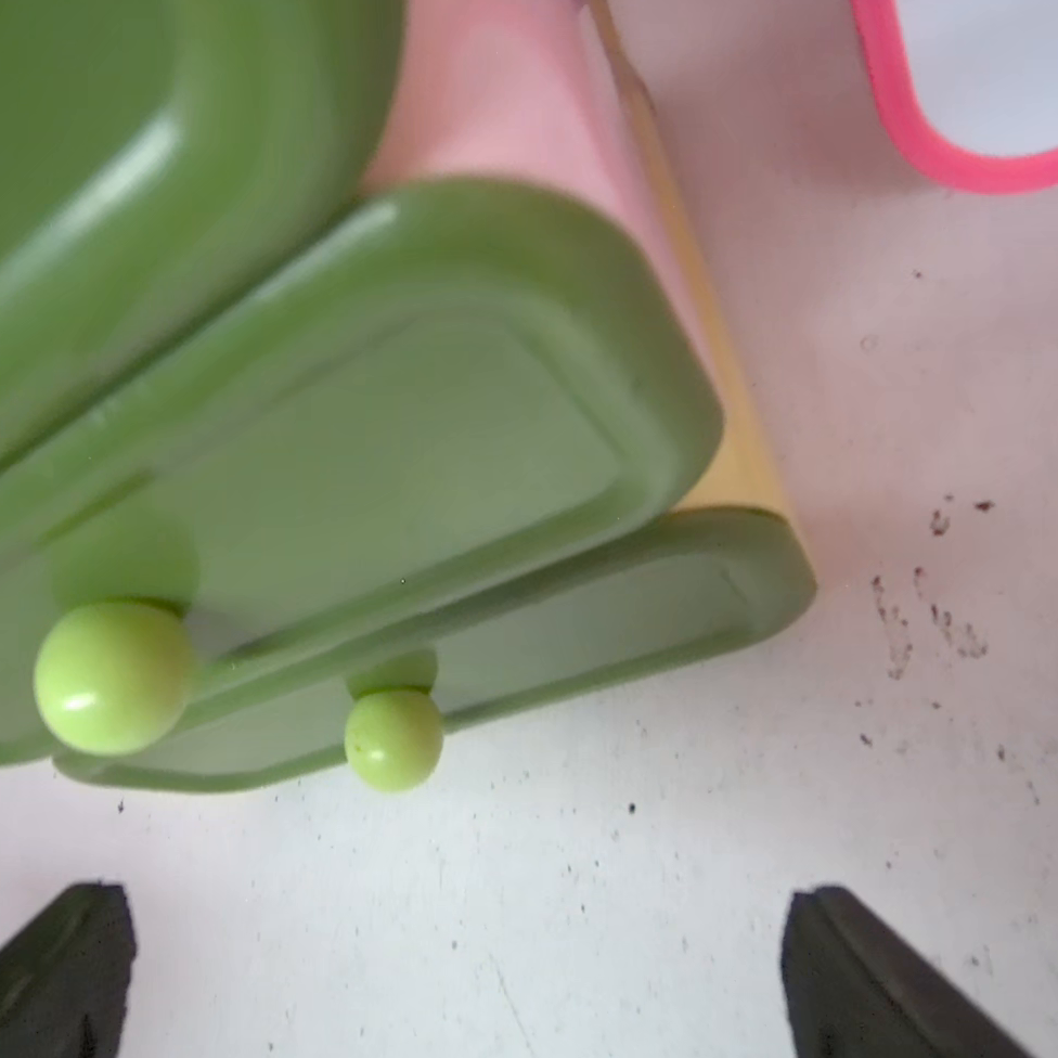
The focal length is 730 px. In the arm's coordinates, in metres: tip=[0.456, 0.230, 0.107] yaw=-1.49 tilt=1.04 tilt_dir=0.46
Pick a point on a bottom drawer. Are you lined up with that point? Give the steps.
Bottom drawer: pixel (603, 641)
Spot straight below the gripper: (692, 920)
Error right in the image ≈ -0.003 m
Error up in the image ≈ 0.053 m
Image right, in the arm's axes = (cos(yaw), sin(yaw)) = (cos(-1.49), sin(-1.49)) = (0.081, -0.997)
Image up, in the arm's axes = (-sin(yaw), cos(yaw)) = (0.997, 0.081)
Move = error right · image right + error up · image up = -0.003 · (0.081, -0.997) + 0.053 · (0.997, 0.081) = (0.053, 0.007) m
New position = tip + move = (0.456, 0.230) + (0.053, 0.007) = (0.509, 0.237) m
Distance to move = √(0.053² + 0.007²) = 0.053 m
Lined up (within 0.02 m)? 0.053 ≥ 0.02, so no
